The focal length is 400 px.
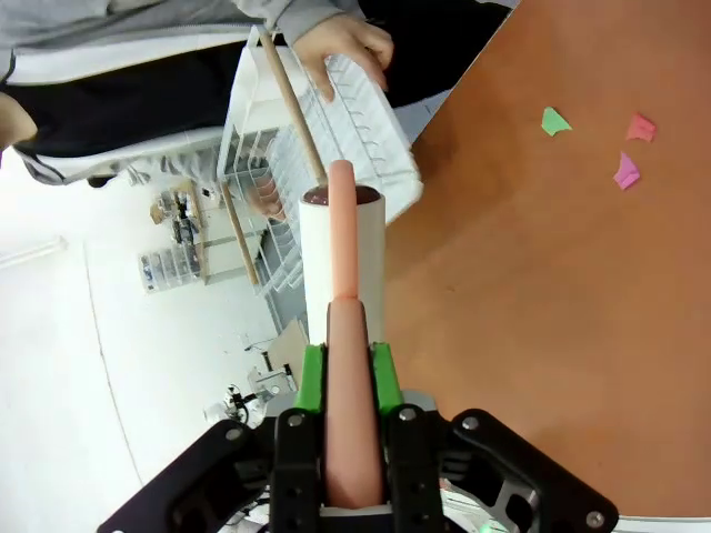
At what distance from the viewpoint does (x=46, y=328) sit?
4212 mm

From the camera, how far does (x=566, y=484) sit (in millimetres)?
79

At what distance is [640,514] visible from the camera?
1.095ft

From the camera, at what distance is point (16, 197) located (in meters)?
3.624

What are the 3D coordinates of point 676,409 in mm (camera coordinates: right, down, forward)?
(325, 138, 297)

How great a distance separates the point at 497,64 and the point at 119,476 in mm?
5627

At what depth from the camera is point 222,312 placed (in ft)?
17.235

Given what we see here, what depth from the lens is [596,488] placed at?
40.1 cm

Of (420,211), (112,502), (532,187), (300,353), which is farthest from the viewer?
(112,502)

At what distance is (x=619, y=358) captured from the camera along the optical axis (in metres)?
0.360

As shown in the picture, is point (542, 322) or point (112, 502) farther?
point (112, 502)

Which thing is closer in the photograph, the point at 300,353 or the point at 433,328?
the point at 433,328

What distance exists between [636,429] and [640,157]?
0.290m

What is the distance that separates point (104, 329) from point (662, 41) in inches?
223.98

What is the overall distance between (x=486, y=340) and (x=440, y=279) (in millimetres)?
123

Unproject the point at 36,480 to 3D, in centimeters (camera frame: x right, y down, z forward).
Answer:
(-419.1, 271.2, 351.7)

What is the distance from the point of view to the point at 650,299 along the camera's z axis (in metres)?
0.316

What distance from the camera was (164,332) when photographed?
486.9cm

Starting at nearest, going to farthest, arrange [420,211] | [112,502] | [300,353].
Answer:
[420,211]
[300,353]
[112,502]

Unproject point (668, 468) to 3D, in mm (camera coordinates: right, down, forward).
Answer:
(342, 213, 304)

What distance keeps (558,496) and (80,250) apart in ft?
19.755

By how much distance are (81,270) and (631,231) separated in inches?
231.39

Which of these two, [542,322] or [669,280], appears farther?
[542,322]
